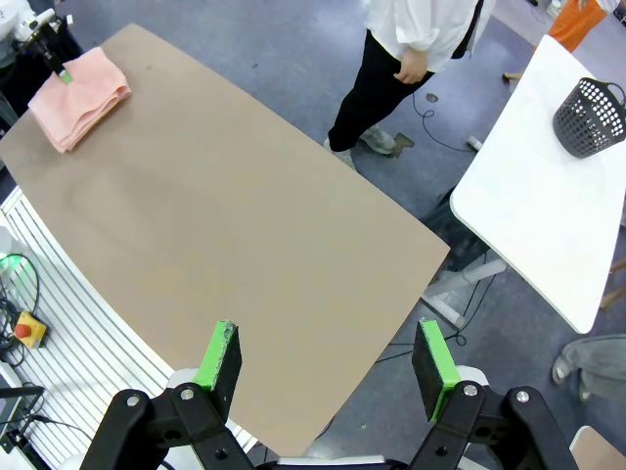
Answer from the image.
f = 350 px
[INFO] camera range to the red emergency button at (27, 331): 677 millimeters.
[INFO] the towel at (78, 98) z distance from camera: 725 millimeters.
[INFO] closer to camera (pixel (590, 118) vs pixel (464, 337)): Pixel (590, 118).
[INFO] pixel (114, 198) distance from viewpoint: 737 millimeters.
